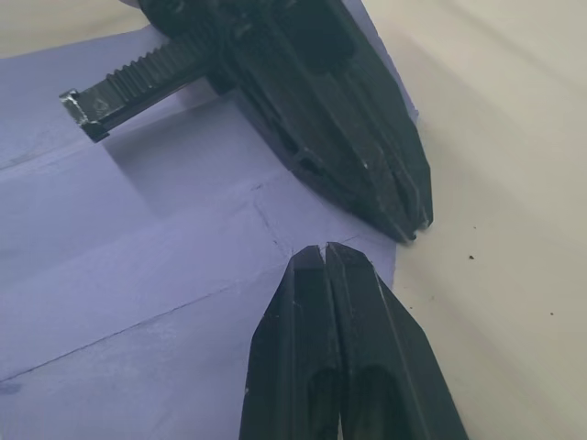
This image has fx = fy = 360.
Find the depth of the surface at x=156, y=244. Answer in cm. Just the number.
10.0
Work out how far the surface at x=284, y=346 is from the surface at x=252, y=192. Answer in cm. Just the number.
5.7
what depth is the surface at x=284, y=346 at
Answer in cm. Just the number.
6.2
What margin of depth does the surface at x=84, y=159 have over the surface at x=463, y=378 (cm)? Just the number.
2.5
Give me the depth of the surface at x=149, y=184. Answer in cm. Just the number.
10.8
